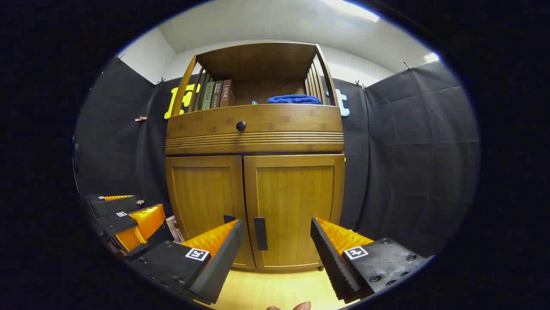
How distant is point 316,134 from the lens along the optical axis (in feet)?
1.187

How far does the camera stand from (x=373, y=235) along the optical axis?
76.3 centimetres

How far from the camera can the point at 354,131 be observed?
41.22 inches

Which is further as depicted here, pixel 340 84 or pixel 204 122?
pixel 340 84

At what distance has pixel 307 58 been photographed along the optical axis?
55.7cm

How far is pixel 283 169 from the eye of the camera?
35.5 centimetres

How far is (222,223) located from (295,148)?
331 mm

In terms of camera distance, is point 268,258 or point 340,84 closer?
point 268,258

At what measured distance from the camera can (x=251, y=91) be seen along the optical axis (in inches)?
32.26

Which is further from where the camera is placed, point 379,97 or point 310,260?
point 379,97

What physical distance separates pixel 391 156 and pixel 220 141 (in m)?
1.150

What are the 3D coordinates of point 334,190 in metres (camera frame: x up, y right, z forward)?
(-0.101, 0.161, 0.350)

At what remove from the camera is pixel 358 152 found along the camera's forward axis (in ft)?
3.366

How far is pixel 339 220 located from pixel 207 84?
0.928 meters

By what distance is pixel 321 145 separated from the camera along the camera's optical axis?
0.359 meters

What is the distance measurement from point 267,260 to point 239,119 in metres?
0.527

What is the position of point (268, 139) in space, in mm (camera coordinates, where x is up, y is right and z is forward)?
(56, -19, 362)

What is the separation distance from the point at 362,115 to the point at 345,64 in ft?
3.036

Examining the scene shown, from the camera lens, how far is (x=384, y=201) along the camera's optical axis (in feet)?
2.567

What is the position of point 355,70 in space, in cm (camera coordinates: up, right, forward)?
(127.5, 102.2, 120.7)

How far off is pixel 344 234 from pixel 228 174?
325 mm
